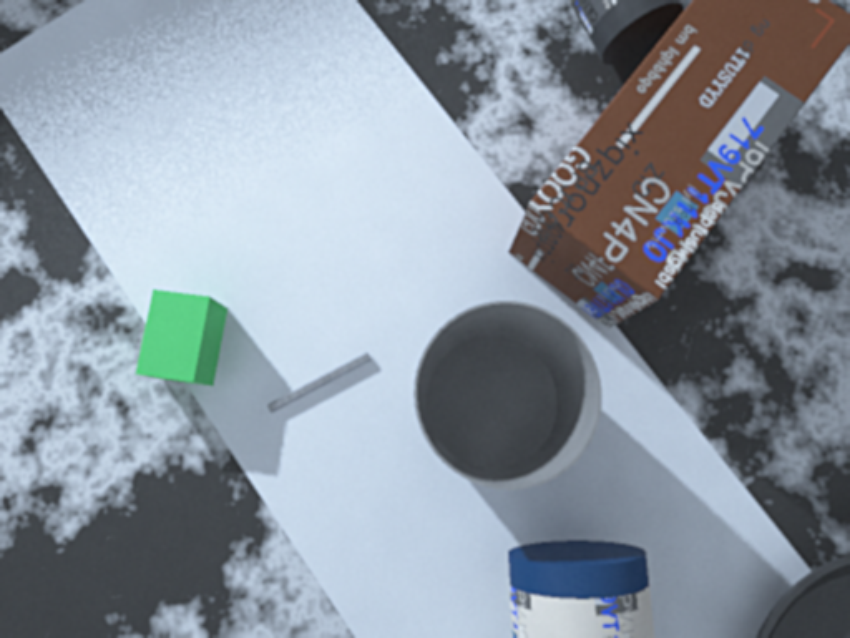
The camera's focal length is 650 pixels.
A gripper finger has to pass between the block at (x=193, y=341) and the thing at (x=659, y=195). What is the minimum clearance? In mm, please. 172
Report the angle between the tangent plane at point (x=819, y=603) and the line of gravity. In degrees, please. 90
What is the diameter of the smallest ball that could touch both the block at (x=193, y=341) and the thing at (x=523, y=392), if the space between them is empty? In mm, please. 121
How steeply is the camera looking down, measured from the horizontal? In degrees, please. 80
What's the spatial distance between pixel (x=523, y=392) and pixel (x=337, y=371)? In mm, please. 109
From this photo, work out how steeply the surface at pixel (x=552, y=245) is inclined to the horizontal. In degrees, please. 90
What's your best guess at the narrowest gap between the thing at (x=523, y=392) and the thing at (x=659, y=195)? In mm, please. 34
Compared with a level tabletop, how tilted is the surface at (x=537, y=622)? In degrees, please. 48
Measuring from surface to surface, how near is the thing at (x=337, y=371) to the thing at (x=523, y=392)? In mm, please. 35
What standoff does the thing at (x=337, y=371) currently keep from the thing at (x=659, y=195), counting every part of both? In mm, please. 104
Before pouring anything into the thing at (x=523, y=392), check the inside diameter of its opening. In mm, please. 85
